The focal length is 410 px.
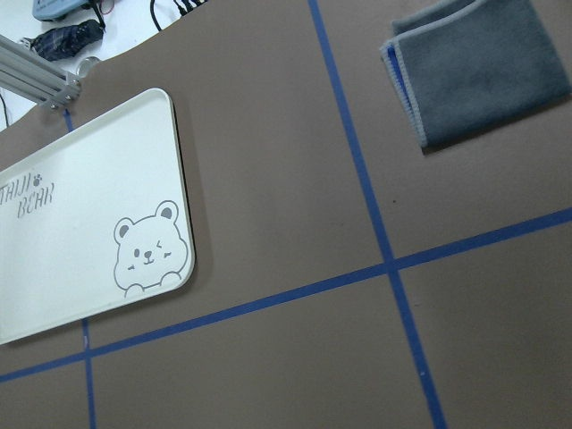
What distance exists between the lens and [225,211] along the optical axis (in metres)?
0.46

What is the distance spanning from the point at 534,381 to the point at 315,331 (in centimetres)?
18.1

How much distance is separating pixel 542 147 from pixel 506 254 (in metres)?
0.09

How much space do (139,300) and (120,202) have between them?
13.4 centimetres

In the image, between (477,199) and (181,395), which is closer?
(477,199)

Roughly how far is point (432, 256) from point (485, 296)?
2.06 inches

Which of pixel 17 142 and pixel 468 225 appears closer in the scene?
pixel 468 225

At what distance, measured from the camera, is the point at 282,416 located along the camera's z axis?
1.279ft

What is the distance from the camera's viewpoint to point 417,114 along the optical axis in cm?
37.5

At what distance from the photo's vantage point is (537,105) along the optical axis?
34.1 cm

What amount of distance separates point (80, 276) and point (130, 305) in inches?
3.84

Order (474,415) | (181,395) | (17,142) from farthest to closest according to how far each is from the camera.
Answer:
(17,142), (181,395), (474,415)

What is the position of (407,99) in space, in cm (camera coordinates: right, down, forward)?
(11.5, -10.8, 39.2)

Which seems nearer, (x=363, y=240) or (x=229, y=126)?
(x=363, y=240)

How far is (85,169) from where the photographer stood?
0.58 metres

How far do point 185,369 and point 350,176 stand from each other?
271 mm

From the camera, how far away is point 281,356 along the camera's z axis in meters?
0.40

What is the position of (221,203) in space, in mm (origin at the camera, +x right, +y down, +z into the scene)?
(-75, -11, 470)

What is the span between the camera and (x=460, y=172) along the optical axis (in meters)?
0.36

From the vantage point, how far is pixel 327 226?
40.7cm

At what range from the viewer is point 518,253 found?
33.1cm

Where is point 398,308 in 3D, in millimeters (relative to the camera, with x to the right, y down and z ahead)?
(98, 84, 363)

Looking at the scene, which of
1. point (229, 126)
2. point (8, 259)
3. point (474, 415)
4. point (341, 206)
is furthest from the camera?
point (8, 259)
